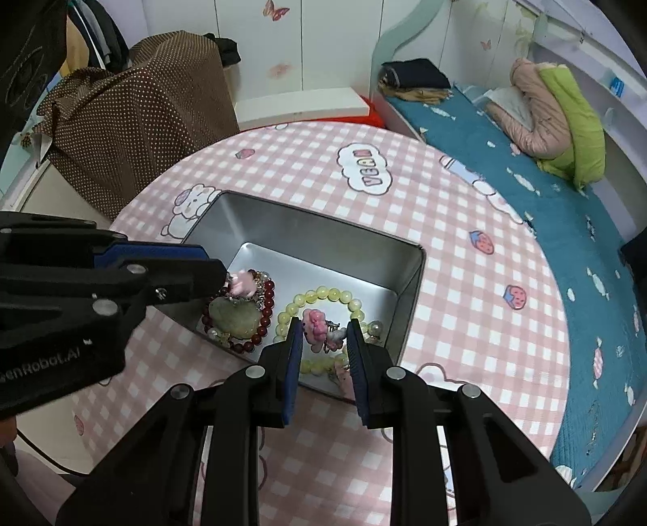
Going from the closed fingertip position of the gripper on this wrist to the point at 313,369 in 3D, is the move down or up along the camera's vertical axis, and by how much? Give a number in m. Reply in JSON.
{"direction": "down", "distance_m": 0.037}

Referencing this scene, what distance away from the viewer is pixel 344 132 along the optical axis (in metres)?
0.311

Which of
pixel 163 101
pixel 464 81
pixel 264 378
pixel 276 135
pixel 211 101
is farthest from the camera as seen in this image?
pixel 464 81

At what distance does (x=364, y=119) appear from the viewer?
0.993m

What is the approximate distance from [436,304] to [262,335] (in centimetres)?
14.0

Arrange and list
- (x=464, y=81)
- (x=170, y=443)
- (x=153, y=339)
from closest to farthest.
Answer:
(x=170, y=443)
(x=153, y=339)
(x=464, y=81)

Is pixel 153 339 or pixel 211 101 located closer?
pixel 153 339

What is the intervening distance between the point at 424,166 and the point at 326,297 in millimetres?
209

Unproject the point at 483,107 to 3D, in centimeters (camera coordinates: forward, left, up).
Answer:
(97.1, -89.1, 86.2)

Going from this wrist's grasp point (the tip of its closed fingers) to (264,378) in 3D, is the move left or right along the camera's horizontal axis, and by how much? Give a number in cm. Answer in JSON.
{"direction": "left", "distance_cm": 2.0}

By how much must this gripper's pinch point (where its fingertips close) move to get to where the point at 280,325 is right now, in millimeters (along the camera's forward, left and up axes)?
(50, 33, -10)

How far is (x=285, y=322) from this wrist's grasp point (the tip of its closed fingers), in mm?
58

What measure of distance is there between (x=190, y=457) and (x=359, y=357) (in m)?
0.071

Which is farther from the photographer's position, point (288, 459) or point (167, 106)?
point (167, 106)

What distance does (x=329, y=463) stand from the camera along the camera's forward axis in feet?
0.429

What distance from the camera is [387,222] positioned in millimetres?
231

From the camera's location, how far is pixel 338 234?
15.8cm

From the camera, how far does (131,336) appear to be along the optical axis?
0.568ft

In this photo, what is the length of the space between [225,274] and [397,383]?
8.6 cm

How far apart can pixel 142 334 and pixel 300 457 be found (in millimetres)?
168

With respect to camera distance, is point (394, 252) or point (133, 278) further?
point (394, 252)

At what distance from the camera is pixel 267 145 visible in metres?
0.302

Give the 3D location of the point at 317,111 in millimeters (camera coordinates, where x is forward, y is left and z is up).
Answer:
(953, 23, 662)

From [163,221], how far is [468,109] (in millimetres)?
1433

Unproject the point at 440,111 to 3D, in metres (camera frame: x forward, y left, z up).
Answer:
(0.922, -0.551, 0.715)

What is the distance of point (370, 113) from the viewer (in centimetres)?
100.9

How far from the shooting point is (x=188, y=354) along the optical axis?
0.169m
